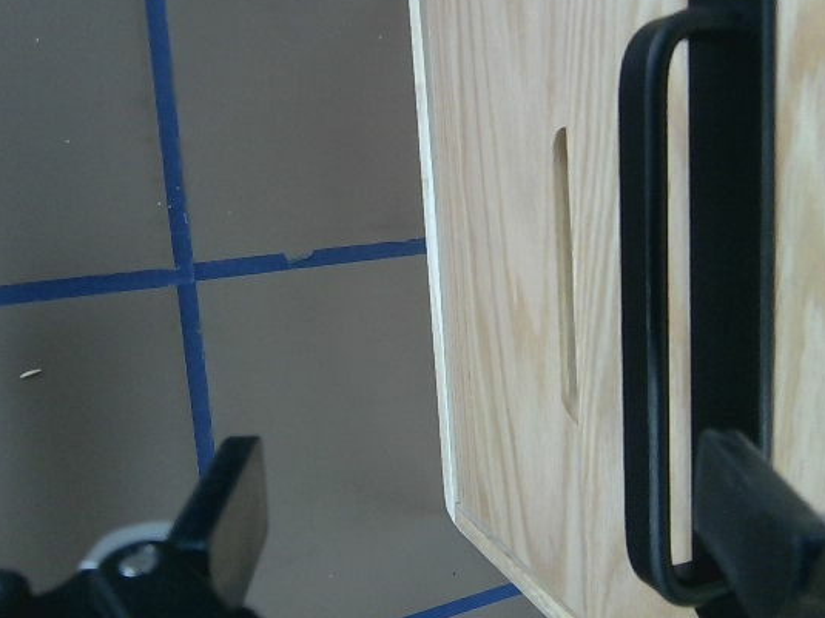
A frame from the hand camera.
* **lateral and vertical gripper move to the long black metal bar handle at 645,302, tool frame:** Right by 44 mm / up by 27 mm.
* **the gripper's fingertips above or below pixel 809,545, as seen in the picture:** Above.
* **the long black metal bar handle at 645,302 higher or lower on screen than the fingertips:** Higher.
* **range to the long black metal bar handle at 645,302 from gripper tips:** 62 mm.
